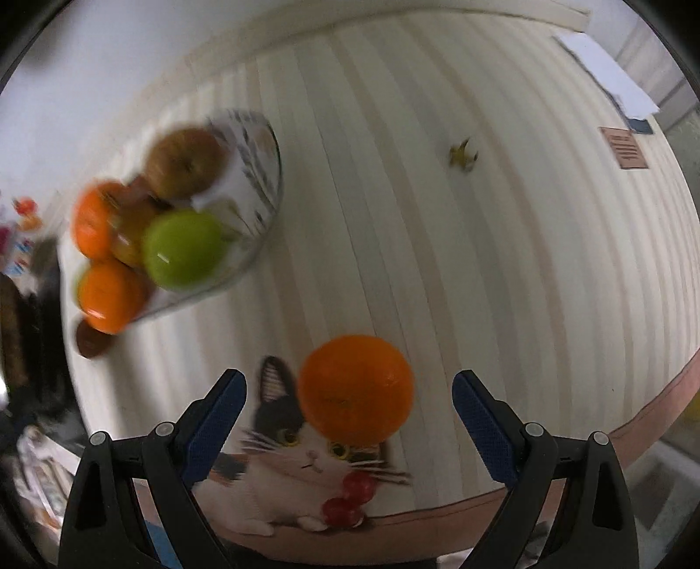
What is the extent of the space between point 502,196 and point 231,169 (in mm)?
211

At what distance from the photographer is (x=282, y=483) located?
0.600ft

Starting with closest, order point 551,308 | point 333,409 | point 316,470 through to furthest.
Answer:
point 333,409 → point 551,308 → point 316,470

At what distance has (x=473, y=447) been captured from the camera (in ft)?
0.52

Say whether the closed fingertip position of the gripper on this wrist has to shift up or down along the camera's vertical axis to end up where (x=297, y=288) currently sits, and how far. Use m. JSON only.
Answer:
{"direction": "up", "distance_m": 0.042}

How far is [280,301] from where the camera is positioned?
0.19 metres

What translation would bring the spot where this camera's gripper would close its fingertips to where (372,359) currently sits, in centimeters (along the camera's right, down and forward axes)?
(1.1, -0.6, 0.2)

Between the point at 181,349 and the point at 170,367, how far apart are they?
2.7 cm

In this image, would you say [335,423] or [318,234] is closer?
[335,423]

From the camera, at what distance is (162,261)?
0.15 m

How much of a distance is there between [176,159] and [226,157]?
0.05 meters

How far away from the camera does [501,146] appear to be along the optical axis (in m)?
0.16

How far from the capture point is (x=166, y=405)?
0.21 meters

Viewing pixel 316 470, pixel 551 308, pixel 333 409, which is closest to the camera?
pixel 333 409

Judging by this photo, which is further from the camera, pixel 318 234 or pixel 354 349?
pixel 318 234

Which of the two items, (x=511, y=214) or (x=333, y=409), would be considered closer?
(x=333, y=409)

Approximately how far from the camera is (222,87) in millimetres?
211

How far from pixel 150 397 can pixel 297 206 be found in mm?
244

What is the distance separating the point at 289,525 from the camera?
181mm

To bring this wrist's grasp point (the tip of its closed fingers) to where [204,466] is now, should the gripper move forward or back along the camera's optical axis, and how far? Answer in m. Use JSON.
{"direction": "back", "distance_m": 0.064}

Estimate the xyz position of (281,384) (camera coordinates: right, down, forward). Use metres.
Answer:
(-0.048, 0.063, 0.185)

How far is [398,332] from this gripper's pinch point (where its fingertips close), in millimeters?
54

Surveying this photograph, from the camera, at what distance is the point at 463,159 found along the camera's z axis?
16.1 centimetres

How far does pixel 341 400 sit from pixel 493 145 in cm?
20.3

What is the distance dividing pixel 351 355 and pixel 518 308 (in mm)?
116

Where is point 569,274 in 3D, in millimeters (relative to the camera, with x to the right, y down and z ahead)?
(161, -17, 147)

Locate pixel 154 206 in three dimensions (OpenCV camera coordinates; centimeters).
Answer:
(-14.9, -7.0, 16.0)
